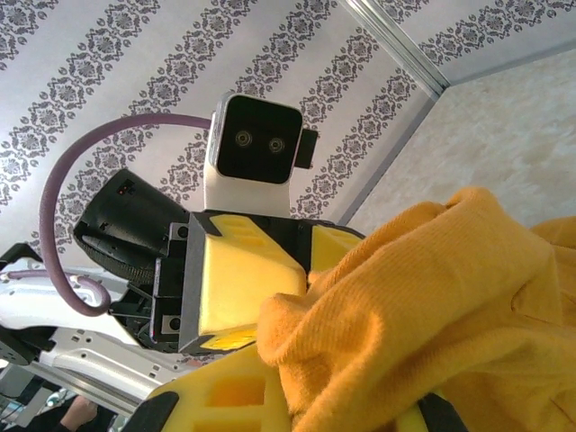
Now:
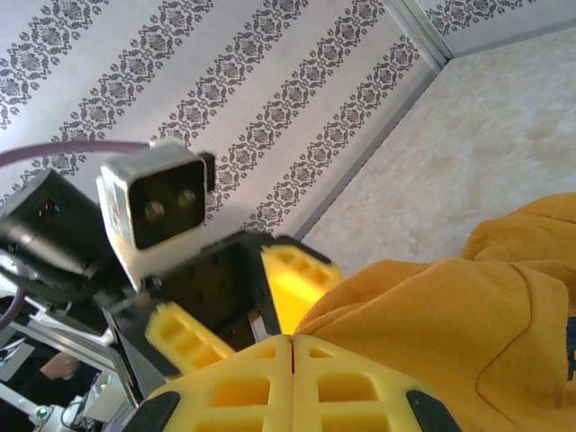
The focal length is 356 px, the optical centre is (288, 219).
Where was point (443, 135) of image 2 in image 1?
[443, 162]
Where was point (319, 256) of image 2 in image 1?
moved
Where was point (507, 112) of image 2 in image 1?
[503, 137]
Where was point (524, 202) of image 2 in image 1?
[525, 226]
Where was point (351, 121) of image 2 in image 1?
[354, 152]
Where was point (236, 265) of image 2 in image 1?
moved
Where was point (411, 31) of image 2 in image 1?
[406, 63]
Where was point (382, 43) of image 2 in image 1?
[379, 76]
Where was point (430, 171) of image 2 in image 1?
[433, 198]
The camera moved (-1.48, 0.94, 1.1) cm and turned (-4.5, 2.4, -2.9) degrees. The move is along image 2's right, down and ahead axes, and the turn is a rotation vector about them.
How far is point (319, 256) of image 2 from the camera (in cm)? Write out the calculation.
In image 1: it moved, so can't triangulate
Depth ≈ 19.8 cm
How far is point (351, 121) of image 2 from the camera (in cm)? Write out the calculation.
In image 1: (354, 152)
Lens distortion: small
Corrected for the turn = (354, 152) rotated by (4.5, -2.4, 2.9) degrees = (344, 126)
Shift in x = 344 - 351 = -7 px, too small to triangulate
Depth ≈ 82.6 cm
